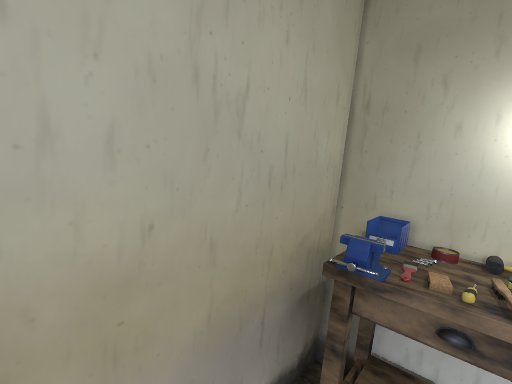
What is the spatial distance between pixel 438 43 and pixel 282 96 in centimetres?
88.1

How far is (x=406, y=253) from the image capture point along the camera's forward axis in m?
1.278

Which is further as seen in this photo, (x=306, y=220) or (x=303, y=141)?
(x=306, y=220)

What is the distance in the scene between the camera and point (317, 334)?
5.740ft

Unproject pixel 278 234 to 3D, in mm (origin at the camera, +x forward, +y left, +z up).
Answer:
(1190, -97, -182)

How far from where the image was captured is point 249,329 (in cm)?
112.8

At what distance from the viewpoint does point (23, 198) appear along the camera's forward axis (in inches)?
19.32

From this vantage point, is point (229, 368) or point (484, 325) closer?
point (484, 325)

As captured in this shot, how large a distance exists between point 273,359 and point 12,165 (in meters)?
1.309

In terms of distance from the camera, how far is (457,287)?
944 mm

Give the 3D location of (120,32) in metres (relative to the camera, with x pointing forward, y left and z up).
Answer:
(0.573, 0.280, 0.330)

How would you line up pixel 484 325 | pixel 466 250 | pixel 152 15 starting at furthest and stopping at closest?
pixel 466 250 → pixel 484 325 → pixel 152 15

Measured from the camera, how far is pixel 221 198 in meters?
0.882

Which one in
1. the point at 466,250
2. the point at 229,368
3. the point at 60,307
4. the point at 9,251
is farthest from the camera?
the point at 466,250

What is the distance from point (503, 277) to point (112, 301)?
4.530 ft

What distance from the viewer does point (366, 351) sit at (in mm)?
1476

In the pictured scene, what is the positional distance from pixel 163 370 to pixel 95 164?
2.043 ft

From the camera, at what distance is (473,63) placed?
48.94 inches

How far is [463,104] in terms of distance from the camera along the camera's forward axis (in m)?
1.271

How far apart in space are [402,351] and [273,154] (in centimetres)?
128.0

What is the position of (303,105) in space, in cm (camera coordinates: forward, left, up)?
(118.6, -20.3, 37.0)

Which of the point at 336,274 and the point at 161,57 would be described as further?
the point at 336,274

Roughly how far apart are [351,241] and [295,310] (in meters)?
0.675
